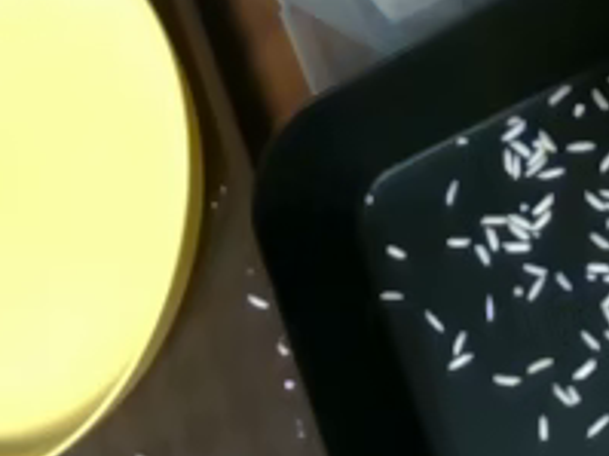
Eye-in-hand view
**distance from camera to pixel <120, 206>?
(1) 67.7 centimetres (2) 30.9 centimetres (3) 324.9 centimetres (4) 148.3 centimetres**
(2)

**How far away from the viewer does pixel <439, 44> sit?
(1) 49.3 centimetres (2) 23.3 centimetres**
(2)

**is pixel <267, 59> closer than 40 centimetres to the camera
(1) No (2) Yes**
(2)

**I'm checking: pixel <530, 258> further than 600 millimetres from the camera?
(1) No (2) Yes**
(1)

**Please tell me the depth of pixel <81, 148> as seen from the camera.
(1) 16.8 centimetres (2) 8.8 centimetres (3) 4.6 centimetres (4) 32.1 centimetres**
(4)

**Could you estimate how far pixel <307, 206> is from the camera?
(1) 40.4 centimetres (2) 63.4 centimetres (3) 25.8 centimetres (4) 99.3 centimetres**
(3)

